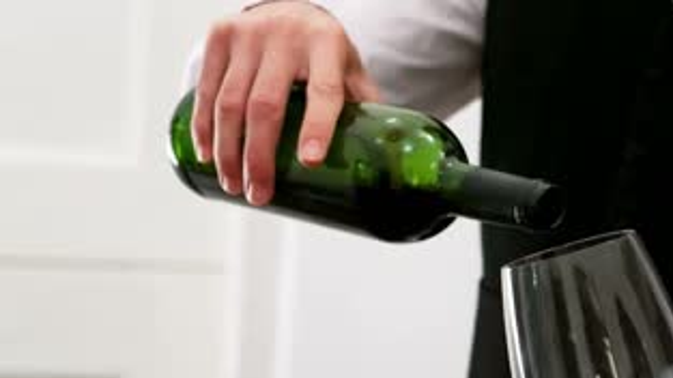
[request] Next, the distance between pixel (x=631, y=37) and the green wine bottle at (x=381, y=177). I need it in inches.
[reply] 11.0 in
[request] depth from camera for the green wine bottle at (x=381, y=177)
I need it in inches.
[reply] 59.8 in
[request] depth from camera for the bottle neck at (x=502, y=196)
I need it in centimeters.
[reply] 135.5 cm
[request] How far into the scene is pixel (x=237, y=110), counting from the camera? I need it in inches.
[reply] 59.0 in
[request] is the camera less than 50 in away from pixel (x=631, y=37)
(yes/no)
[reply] no
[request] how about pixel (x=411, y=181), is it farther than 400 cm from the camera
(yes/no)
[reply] no
